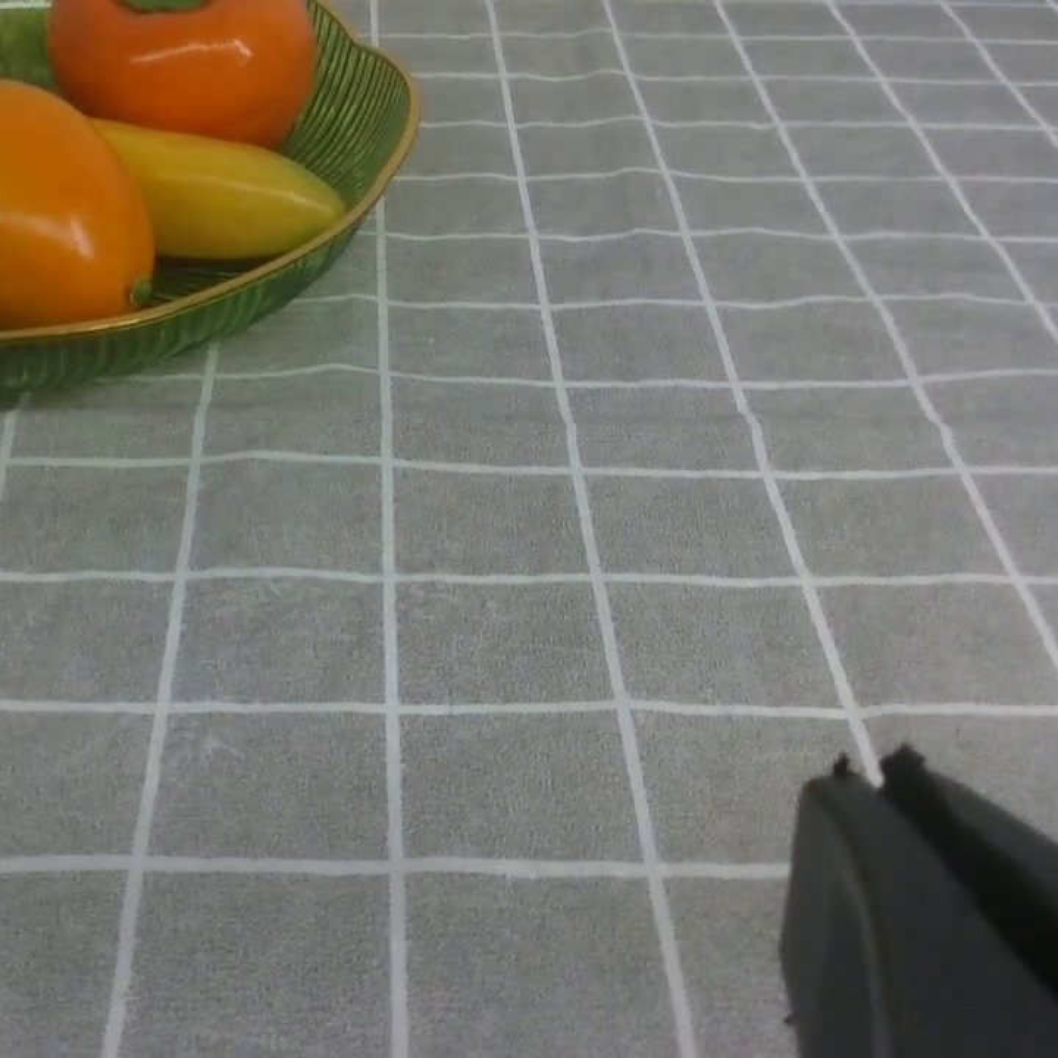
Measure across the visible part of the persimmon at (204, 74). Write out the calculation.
Real size ≈ 8.0 cm
Edges: (56, 74), (315, 74)
Size in pixels = 315 - 56 = 259 px
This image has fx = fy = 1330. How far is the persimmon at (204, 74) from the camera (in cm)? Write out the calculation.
Depth = focal length * real size / size in pixels = 1330 * 8.0 / 259 = 41.1 cm
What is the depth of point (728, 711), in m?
0.278
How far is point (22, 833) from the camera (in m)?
0.255
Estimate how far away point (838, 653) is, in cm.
29.0
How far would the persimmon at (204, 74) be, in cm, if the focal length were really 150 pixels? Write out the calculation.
Depth = focal length * real size / size in pixels = 150 * 8.0 / 259 = 4.6 cm
